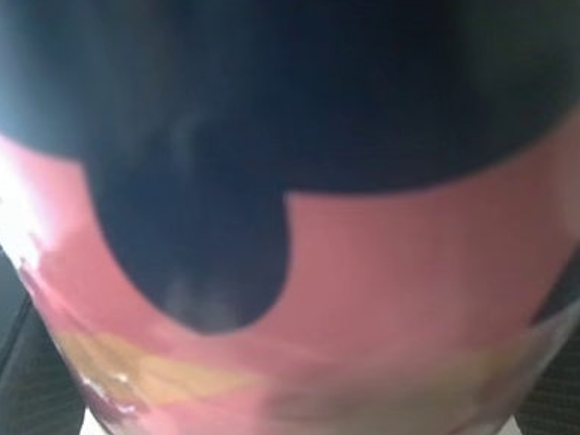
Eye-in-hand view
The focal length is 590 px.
the spot at (218, 82) to the spot at (564, 396) straight line (inches): 2.2
farther one between the spot at (218, 82) and the spot at (41, 344): spot at (41, 344)
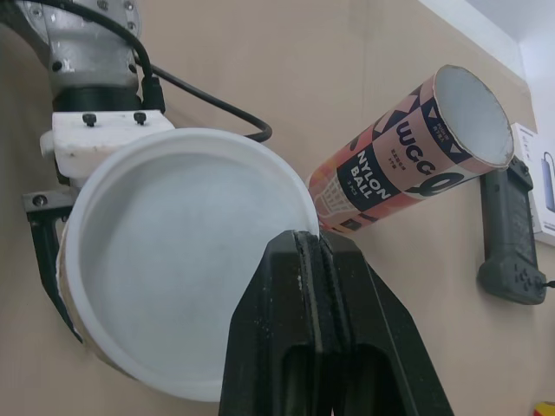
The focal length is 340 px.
the spot at (41, 14) to the spot at (485, 102) straight line (inches): 9.9
farther one between the spot at (485, 102) and the spot at (539, 110): spot at (539, 110)
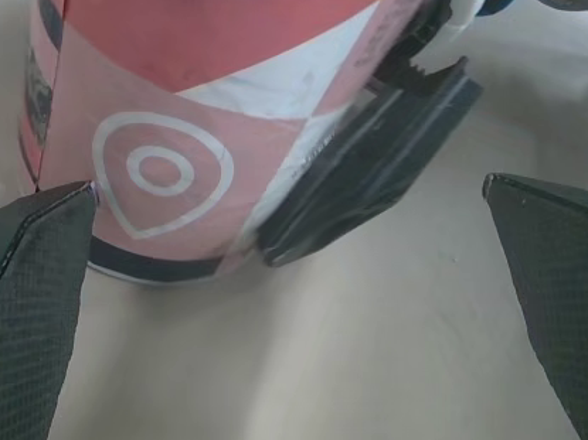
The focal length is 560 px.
the spot at (451, 368) to the spot at (581, 200) straight line (inches): 3.2
farther one between the spot at (274, 279) and the spot at (148, 272): spot at (274, 279)
